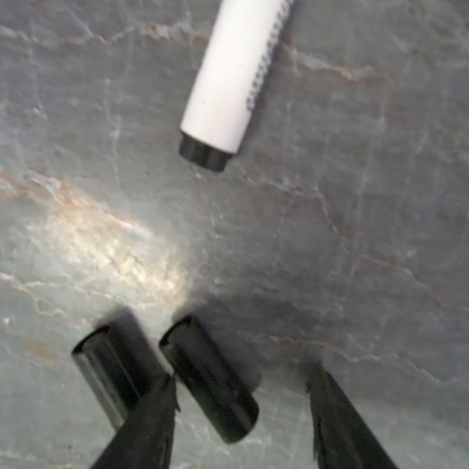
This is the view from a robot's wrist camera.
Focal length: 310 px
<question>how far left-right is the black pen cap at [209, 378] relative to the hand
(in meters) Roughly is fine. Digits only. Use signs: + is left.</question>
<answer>0.01</answer>
